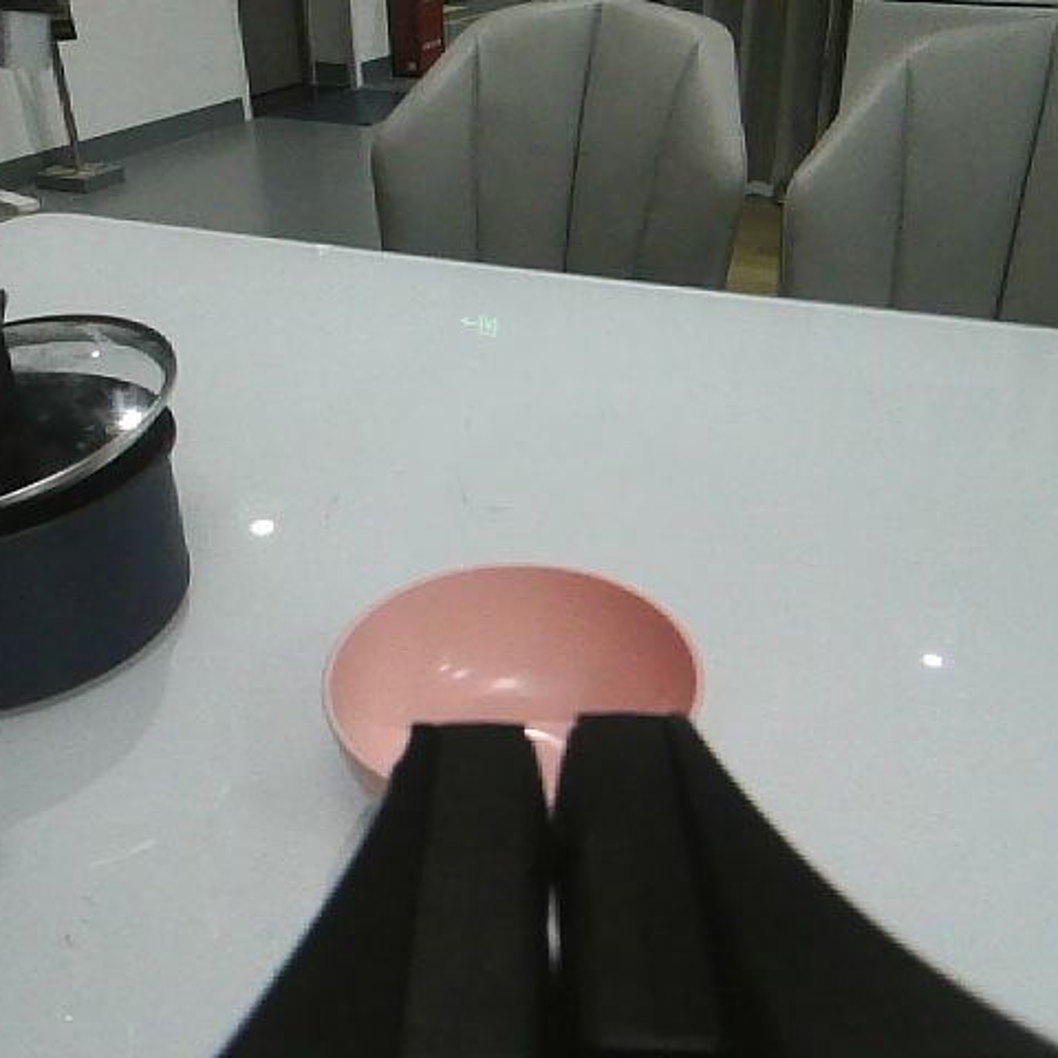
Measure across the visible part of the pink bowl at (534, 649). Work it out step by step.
Actual span ≈ 13.3 cm
Opposite edges: (327, 678), (702, 678)
Span in the image = 702 − 327 = 375 px
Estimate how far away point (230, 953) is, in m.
0.35
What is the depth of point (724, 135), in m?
1.22
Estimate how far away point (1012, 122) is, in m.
1.16
